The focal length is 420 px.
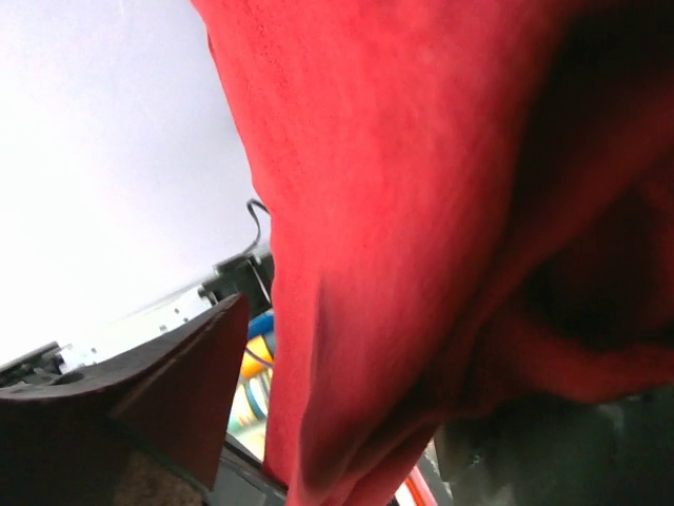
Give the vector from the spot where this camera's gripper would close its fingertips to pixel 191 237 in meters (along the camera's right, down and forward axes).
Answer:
(-0.316, -0.046, 0.709)

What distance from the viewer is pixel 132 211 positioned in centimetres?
75.7

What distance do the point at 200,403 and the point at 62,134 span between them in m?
0.68

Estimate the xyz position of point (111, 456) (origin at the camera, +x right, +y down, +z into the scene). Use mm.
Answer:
(-37, 33, 65)

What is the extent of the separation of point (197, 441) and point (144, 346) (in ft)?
0.09

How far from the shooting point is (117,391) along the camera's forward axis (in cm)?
6.7

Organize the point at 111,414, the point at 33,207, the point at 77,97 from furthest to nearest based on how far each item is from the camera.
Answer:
the point at 33,207, the point at 77,97, the point at 111,414

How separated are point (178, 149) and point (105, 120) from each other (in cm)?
11.9

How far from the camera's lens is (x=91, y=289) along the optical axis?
0.80 meters

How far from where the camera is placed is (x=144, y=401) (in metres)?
0.07

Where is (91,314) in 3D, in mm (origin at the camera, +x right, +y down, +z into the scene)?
(-507, 127, 817)

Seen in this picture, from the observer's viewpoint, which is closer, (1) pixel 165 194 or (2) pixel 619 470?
(2) pixel 619 470

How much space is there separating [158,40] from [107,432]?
2.165 ft

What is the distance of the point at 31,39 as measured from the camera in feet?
1.73

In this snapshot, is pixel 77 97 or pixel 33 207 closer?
pixel 77 97

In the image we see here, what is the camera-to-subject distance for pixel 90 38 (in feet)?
1.81

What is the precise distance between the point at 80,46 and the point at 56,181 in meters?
0.22

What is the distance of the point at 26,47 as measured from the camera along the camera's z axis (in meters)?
0.53

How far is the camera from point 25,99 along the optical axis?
0.57m

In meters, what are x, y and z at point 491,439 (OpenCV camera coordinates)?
(0.026, 0.033, 0.073)

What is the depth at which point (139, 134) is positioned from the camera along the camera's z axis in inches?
26.32

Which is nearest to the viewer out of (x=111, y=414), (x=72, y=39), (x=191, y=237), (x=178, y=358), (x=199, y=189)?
(x=111, y=414)

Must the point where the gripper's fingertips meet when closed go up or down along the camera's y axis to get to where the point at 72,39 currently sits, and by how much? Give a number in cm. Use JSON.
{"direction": "up", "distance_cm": 30.0}

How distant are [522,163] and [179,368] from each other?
0.08 metres

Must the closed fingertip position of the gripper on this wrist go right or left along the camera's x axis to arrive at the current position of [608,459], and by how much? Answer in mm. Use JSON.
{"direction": "right", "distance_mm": 35}

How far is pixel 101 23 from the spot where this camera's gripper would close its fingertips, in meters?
0.60
